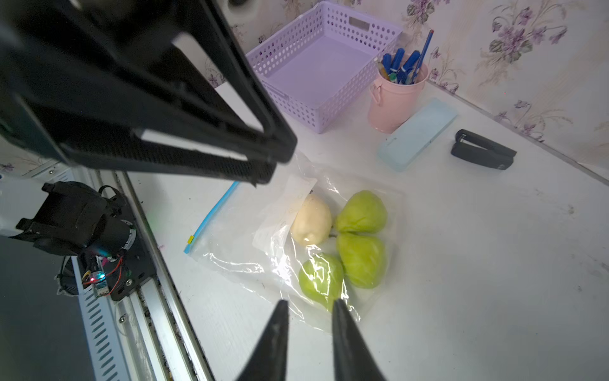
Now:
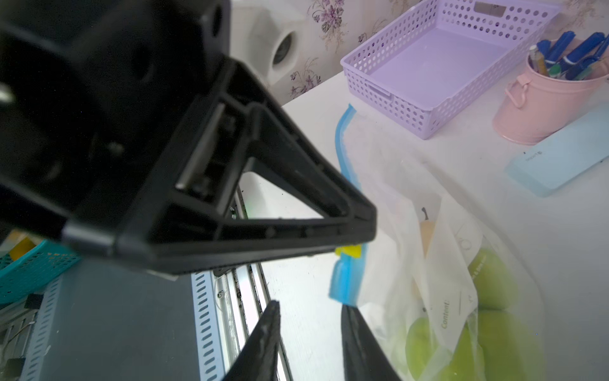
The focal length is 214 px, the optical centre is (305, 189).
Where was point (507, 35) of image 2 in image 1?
[374, 46]
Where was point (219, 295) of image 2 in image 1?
[121, 320]
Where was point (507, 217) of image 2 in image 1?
[378, 190]
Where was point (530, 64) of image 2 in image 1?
[379, 71]
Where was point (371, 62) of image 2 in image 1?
[270, 64]
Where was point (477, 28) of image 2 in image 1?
[353, 38]
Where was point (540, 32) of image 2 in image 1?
[392, 45]
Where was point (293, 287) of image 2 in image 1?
[208, 289]
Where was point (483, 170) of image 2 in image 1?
[362, 155]
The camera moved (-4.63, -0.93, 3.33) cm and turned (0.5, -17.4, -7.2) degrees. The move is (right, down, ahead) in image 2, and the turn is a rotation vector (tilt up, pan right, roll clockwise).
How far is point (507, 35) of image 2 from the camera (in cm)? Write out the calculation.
In image 1: (374, 46)
Lens distortion: small, but non-square pixels can throw off triangulation
Estimated depth ≈ 48.9 cm
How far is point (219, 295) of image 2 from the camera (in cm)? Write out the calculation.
In image 1: (121, 320)
Lens distortion: small, but non-square pixels can throw off triangulation
Estimated depth ≈ 38.0 cm
